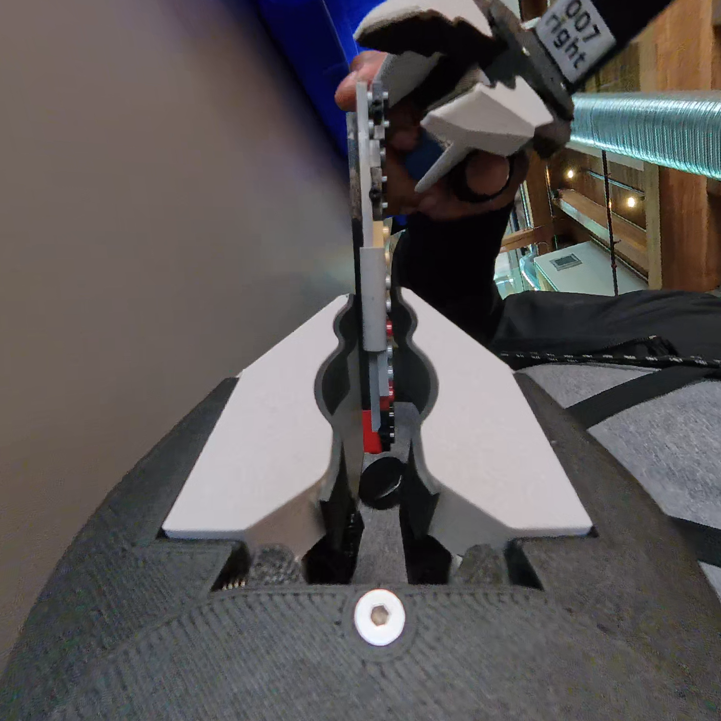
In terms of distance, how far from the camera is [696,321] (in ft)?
0.952

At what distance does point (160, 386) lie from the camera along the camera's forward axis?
0.406ft

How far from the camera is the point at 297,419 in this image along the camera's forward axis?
8.5 cm

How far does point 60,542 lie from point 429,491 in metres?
0.076

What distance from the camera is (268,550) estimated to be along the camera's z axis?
0.063m

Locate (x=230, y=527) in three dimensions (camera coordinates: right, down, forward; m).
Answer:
(-0.020, 0.026, 0.067)

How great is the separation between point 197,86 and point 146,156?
74 mm

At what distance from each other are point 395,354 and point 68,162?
18.4cm

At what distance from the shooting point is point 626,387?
25.5 centimetres

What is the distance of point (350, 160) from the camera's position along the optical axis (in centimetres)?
12.8

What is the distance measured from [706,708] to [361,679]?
0.039 m

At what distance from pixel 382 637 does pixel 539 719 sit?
0.018 metres

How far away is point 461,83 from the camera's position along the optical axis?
8.18 inches

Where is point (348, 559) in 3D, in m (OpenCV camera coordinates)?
(-0.005, 0.086, 0.184)

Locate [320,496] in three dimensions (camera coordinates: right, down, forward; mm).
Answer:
(-7, 23, 71)

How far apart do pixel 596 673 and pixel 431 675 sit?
0.018 metres

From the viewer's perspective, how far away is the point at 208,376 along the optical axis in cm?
14.6

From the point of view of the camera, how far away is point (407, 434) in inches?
11.36
